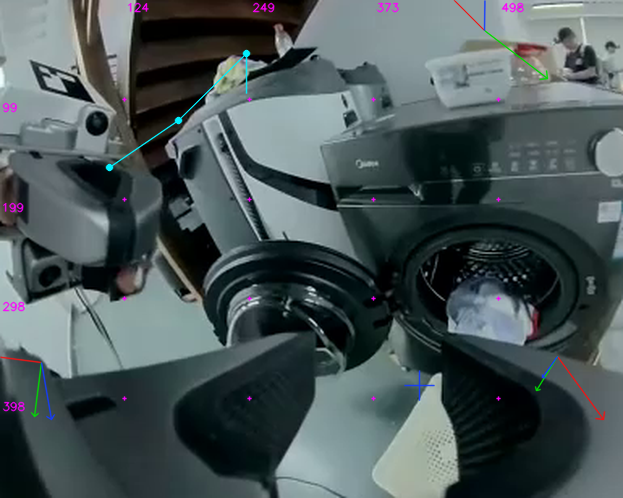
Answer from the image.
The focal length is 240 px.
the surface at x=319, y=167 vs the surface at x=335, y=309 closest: The surface at x=335, y=309
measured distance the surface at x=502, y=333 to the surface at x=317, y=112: 76cm
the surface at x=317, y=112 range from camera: 65cm
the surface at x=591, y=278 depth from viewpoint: 25cm
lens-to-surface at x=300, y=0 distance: 128cm
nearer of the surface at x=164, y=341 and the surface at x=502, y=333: The surface at x=502, y=333
